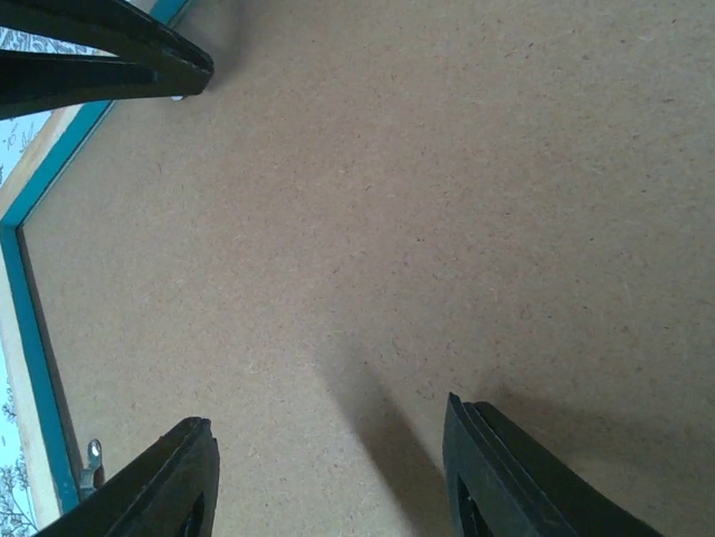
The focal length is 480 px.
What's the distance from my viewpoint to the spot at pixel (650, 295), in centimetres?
The depth is 8.9 cm.
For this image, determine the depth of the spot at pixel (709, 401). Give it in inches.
Maybe 3.3 in.
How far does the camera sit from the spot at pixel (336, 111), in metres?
About 0.130 m from the camera.
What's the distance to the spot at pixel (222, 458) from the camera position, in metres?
0.133 m.
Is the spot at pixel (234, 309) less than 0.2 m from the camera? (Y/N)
Y
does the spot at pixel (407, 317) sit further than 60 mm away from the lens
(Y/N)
Y
